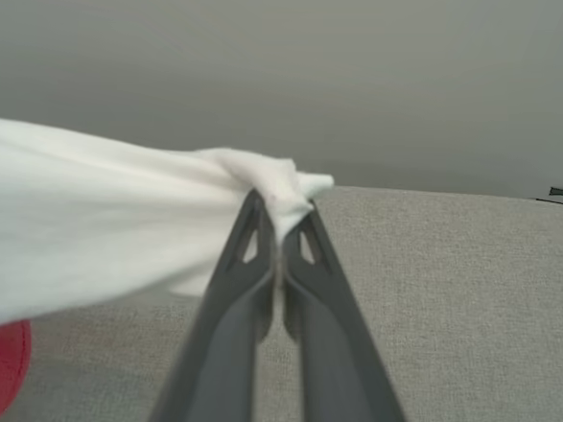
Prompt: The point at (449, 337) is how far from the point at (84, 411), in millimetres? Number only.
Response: 236

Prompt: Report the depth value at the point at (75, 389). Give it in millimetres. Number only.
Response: 295

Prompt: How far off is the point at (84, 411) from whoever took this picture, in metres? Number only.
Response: 0.289

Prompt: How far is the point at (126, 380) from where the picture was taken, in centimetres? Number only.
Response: 30.0

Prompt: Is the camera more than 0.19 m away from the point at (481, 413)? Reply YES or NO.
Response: YES

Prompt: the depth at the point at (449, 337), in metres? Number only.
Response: 0.330

